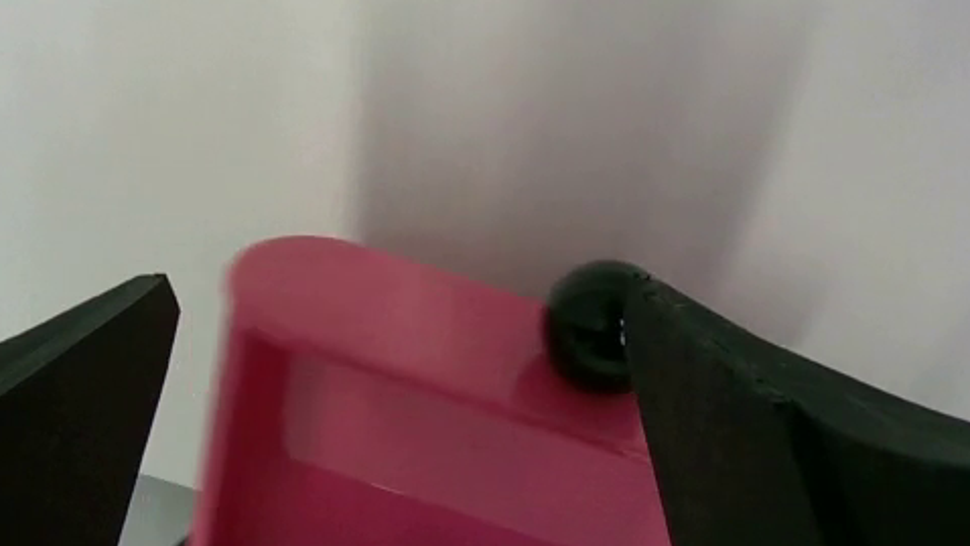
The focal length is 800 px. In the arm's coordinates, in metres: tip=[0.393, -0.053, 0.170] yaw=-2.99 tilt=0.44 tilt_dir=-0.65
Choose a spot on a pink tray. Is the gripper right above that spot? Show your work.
Pink tray: pixel (423, 512)
Going straight down, the gripper lands at: (546, 23)
Gap right in the image ≈ -0.014 m
Gap up in the image ≈ -0.146 m
Image right, in the arm's axes = (cos(yaw), sin(yaw)) = (cos(-2.99), sin(-2.99)) = (-0.989, -0.151)
Image up, in the arm's axes = (-sin(yaw), cos(yaw)) = (0.151, -0.989)
Move = gap right * image right + gap up * image up = -0.014 * (-0.989, -0.151) + (-0.146) * (0.151, -0.989) = (-0.008, 0.147) m
New position = tip + move = (0.393, -0.053) + (-0.008, 0.147) = (0.385, 0.094) m
Distance to move = sqrt((-0.008)^2 + 0.147^2) = 0.147 m
Lined up (within 0.02 m)? 0.147 >= 0.02, so no
